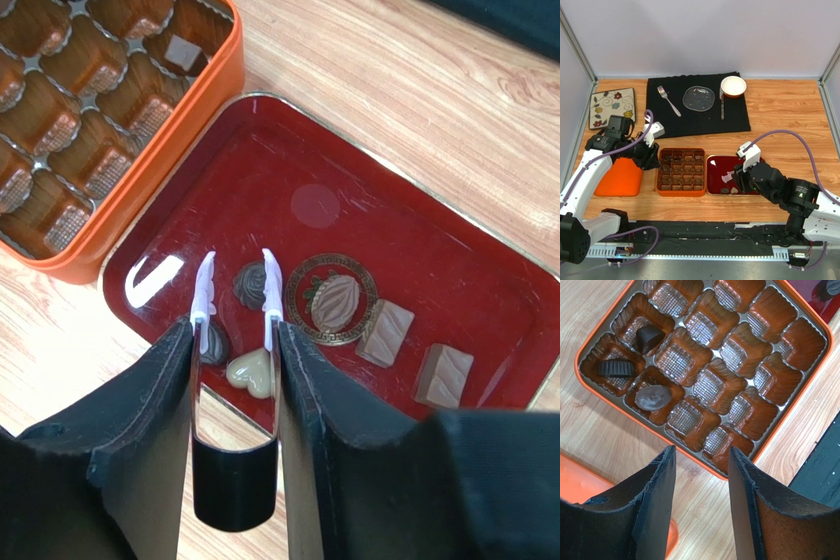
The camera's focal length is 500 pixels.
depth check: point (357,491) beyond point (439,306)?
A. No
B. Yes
A.
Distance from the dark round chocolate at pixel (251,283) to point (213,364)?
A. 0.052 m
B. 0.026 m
A.
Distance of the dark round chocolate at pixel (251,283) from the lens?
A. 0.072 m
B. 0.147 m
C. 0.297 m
C.
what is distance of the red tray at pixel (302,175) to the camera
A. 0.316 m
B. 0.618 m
A.
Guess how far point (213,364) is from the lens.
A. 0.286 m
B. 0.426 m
A.
